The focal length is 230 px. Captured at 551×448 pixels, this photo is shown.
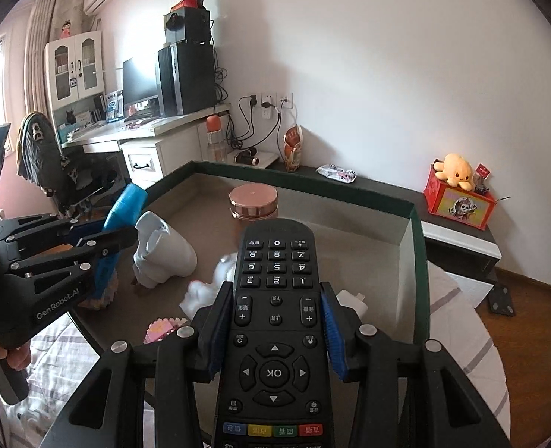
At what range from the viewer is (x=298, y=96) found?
3.278 ft

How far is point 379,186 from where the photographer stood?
1.014m

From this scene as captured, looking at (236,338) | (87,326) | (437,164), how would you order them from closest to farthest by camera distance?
(236,338) < (87,326) < (437,164)

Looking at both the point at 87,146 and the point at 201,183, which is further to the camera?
the point at 87,146

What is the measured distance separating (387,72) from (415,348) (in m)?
1.098

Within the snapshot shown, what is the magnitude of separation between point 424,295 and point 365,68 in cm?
105.2

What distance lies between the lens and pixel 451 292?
16.9 cm

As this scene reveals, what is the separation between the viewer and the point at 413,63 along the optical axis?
686 millimetres

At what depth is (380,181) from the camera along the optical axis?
106.5 centimetres

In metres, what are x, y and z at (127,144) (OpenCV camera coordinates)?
(-0.692, -0.380, 0.869)

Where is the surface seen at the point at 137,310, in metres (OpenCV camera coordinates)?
(-0.119, 0.073, 0.163)

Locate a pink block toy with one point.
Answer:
[163,329]

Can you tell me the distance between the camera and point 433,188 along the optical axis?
2.736 ft

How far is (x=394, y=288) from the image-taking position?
0.596 feet

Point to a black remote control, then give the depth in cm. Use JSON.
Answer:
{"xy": [275, 311], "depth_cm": 9.7}

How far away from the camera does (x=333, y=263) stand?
21.1 cm

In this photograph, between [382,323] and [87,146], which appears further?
[87,146]

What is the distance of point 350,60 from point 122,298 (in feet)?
3.709

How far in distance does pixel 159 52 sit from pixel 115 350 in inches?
46.64
